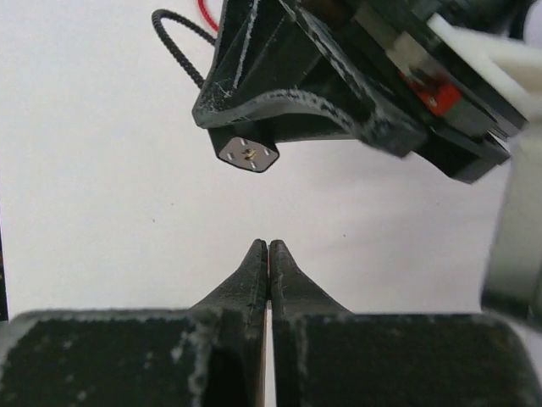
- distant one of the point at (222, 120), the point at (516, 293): point at (222, 120)
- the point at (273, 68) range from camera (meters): 0.139
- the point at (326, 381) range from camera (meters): 0.031
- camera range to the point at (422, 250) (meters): 0.501
